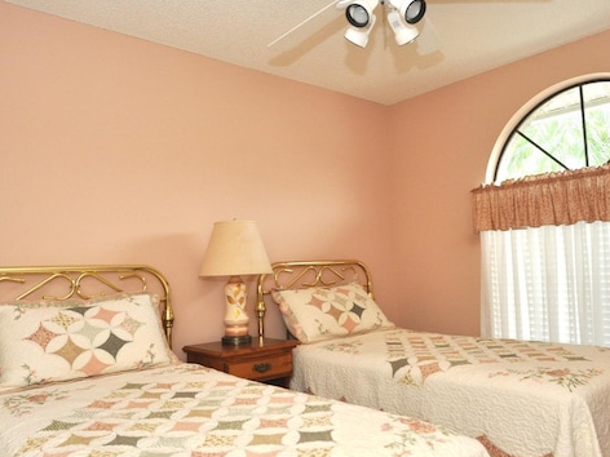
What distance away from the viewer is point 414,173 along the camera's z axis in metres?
4.18

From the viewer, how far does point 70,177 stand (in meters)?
2.70

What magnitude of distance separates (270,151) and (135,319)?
1.60 meters

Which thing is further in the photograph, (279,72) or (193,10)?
(279,72)

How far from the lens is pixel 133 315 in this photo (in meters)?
2.45

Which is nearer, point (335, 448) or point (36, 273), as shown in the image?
point (335, 448)

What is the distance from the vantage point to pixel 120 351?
7.58ft

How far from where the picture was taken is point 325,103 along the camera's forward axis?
3.94 meters

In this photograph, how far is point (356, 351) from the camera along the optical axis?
8.89 ft

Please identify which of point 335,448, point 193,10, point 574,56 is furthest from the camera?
point 574,56

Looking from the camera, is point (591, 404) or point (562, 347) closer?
point (591, 404)

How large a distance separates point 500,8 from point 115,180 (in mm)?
2341

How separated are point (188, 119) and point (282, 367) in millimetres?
1623

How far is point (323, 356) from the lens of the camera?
276 centimetres

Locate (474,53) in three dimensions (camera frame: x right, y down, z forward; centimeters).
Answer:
(114, -118, 333)

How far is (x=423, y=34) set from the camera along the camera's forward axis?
2374 mm

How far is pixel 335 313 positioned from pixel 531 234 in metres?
1.45

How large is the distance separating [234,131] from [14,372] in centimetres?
193

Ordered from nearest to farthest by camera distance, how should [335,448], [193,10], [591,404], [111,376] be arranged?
[335,448] < [591,404] < [111,376] < [193,10]

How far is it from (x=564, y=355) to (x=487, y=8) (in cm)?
188

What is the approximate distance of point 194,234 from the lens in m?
3.13

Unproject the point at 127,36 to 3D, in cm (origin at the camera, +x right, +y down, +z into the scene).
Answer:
(-103, -112, 296)

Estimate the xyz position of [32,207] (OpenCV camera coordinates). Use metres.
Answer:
(-1.37, -0.11, 2.57)
